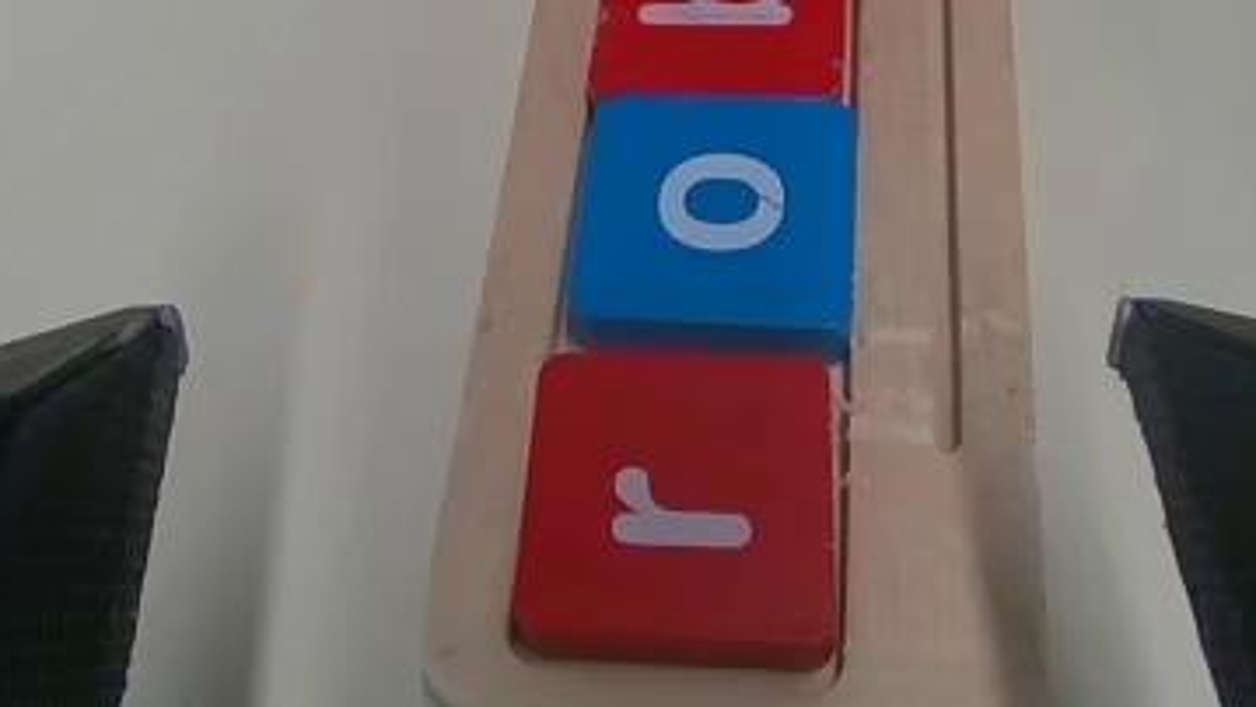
Operator: How wide must the gripper open to fit around the blue tile? (in inches) A rough figure will do. Digits only.
Robot: 1
Operator: Which is closer: the blue tile, the wooden tray?
Robot: wooden tray
